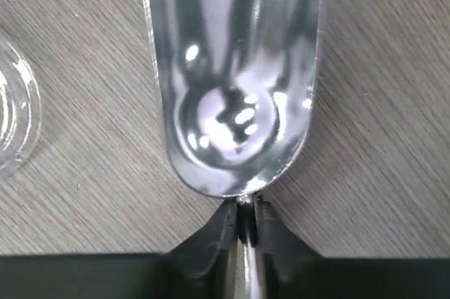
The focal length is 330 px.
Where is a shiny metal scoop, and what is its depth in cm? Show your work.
Location: (232, 32)
Endpoints: (157, 83), (314, 83)
Apparent size = 314 - 157 = 157 px
Real size ≈ 6.2 cm
Depth = focal length · real size / apparent size = 330 · 6.2 / 157 = 13.0 cm
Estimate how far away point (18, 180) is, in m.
0.160
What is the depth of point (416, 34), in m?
0.151
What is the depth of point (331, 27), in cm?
15.0
